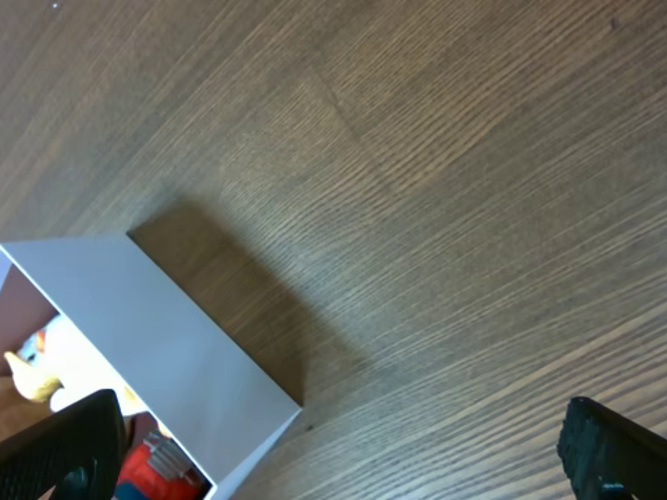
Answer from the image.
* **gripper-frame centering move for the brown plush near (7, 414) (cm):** left: 24, down: 16
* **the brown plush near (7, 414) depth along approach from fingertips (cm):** 16
